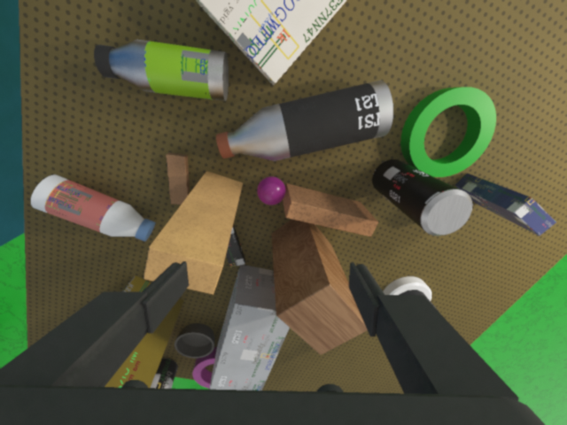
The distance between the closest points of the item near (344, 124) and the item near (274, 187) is 1 in.
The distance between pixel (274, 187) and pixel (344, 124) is 5 in.
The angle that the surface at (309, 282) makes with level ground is 90°.
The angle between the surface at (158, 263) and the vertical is 90°.
